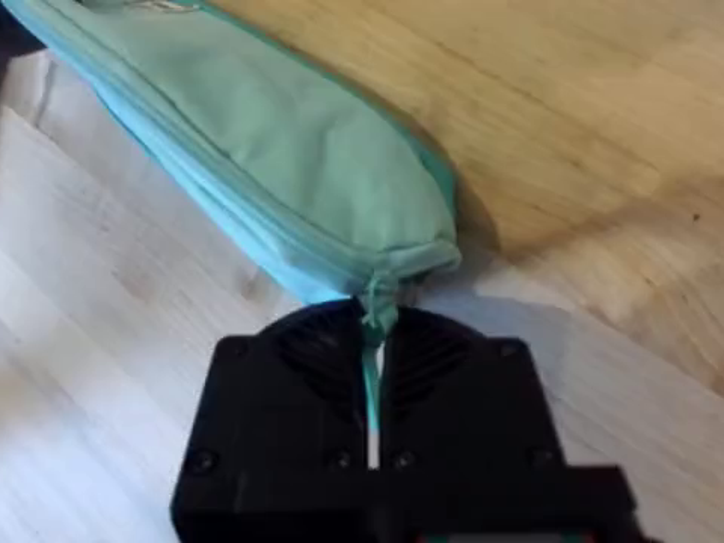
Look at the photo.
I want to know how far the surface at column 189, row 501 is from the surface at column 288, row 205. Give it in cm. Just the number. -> 11.9
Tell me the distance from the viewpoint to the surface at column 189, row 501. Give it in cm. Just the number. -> 9.9
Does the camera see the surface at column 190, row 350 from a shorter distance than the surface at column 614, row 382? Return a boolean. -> false
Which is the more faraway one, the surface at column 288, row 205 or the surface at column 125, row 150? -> surface at column 125, row 150
